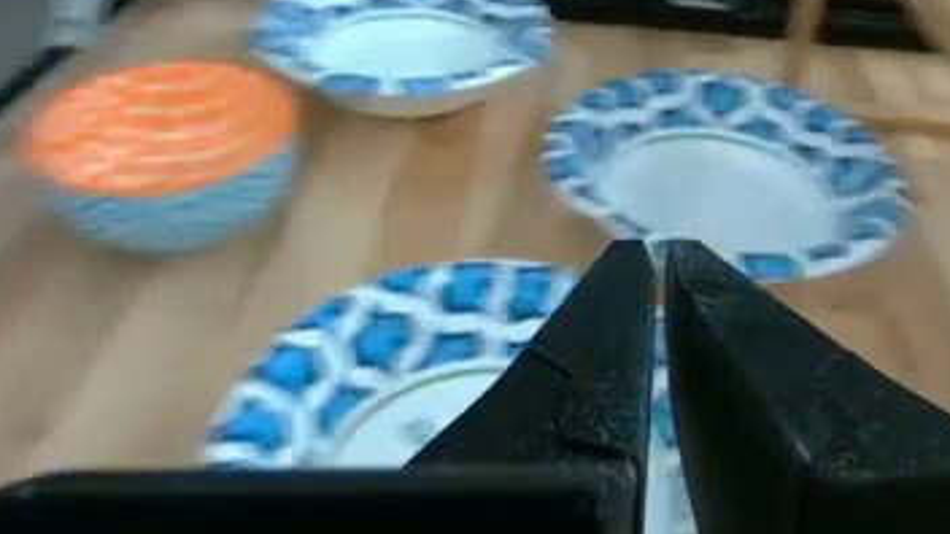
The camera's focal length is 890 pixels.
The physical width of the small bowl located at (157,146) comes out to 11.5 centimeters.
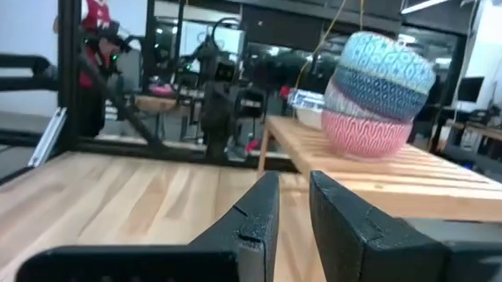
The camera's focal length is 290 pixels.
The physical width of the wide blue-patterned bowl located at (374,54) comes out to 4.2 centimeters.
